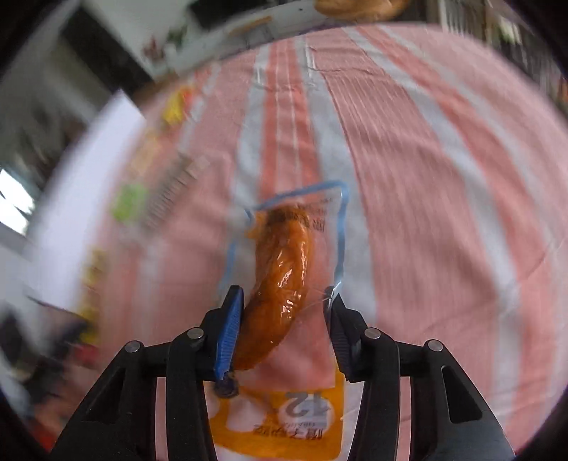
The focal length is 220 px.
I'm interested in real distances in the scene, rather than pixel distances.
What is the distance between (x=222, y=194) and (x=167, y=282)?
3.83 inches

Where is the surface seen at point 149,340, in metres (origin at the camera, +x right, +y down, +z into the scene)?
(-0.125, 0.100, 0.162)

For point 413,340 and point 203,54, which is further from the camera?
point 203,54

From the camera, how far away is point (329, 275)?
13.3 cm

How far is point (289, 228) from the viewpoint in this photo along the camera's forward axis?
4.80 inches

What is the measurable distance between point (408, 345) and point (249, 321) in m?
0.076

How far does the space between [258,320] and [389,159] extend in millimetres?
146

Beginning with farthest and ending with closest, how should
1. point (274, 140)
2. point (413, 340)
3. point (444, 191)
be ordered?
point (274, 140) > point (444, 191) > point (413, 340)

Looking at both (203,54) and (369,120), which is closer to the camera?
(369,120)

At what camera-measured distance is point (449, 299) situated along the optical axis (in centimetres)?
9.9

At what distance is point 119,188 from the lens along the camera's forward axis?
1.007 feet

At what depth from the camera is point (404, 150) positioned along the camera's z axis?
0.480 feet

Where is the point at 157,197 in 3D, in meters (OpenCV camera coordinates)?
(-0.154, -0.046, 0.238)

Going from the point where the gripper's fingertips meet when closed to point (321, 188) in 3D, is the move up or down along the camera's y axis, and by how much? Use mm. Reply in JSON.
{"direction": "up", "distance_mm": 71}

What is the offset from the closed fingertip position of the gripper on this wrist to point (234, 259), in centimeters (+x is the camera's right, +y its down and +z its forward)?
(-3.7, -1.8, 3.3)

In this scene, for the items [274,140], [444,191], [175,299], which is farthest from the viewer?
[274,140]

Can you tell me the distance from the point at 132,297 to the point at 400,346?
0.798ft

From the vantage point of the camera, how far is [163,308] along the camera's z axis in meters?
0.170

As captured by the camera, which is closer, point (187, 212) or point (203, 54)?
point (187, 212)

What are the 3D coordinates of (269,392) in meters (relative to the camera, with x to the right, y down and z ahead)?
(-0.008, 0.102, 0.115)

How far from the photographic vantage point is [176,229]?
0.656ft

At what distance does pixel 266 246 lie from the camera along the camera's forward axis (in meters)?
0.126

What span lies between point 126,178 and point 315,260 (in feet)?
1.194

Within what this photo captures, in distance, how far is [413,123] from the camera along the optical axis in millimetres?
153

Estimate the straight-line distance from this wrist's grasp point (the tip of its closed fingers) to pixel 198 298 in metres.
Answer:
0.075

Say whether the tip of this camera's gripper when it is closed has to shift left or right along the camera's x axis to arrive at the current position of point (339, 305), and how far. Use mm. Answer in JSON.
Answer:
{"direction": "right", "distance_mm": 26}

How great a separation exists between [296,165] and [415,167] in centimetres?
9.7
